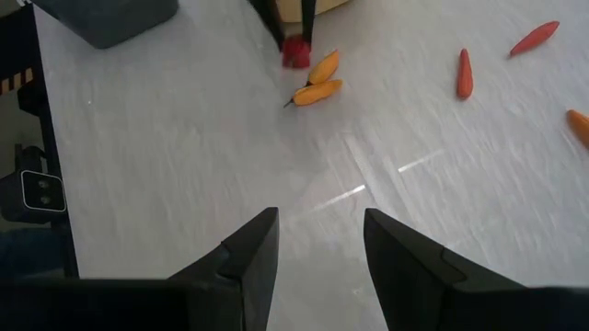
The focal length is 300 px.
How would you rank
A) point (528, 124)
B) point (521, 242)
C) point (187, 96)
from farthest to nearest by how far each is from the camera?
point (187, 96) → point (528, 124) → point (521, 242)

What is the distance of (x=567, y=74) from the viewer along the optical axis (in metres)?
0.303

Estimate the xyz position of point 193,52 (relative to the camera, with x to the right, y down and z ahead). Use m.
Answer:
(-0.123, -0.140, 0.362)

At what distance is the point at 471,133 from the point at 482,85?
58 mm

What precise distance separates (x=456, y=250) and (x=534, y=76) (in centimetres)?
20.2

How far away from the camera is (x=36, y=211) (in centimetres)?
28.5

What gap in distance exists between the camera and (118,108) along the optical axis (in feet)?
1.146

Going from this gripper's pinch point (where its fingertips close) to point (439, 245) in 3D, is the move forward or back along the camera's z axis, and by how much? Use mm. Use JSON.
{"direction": "back", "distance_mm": 34}

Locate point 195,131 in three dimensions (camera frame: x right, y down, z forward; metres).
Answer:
(-0.110, -0.040, 0.330)

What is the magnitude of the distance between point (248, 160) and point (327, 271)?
135 mm

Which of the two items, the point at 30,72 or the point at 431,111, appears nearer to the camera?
the point at 431,111

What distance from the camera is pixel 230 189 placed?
30.5cm

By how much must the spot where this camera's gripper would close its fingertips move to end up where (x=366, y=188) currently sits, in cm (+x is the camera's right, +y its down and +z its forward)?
(6.0, 0.3, 18.1)

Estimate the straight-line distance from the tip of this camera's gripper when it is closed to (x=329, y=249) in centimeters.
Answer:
18.0

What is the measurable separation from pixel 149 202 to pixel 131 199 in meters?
0.022

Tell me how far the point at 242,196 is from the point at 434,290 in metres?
0.254

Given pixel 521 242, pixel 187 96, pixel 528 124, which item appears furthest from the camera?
pixel 187 96

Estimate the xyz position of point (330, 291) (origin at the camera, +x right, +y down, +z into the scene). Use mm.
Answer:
(33, 111, 267)

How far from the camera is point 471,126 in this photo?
11.72 inches

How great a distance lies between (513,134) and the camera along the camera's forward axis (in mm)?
290

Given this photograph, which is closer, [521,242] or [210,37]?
[521,242]

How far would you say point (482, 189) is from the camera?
0.278 meters

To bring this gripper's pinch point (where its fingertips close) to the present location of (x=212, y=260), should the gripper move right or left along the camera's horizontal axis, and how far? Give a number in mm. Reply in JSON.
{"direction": "left", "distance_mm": 29}

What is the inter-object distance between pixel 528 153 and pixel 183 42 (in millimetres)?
399

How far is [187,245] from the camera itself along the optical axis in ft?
0.959

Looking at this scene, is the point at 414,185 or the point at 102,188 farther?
the point at 102,188

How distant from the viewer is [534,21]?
0.325 meters
